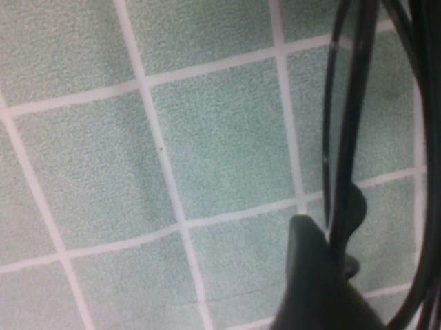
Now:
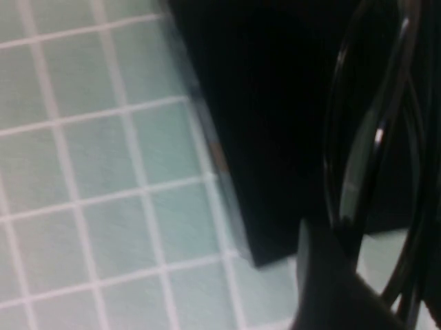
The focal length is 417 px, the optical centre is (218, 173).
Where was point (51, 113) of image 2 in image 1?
out of view
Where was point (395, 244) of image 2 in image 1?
out of view
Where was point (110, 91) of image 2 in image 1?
out of view
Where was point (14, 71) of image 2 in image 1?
out of view
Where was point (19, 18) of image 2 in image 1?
out of view
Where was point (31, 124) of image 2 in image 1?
out of view
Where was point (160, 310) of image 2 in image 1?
out of view
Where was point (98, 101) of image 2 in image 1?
out of view
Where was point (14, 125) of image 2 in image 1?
out of view
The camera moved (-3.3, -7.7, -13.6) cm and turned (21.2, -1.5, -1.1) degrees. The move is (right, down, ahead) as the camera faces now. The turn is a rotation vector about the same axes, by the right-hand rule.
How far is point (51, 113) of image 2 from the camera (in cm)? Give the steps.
Match in image 1: out of view, so can't triangulate
Depth ≈ 24.2 cm
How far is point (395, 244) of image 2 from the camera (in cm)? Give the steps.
Match in image 1: out of view, so can't triangulate
Depth ≈ 26.3 cm
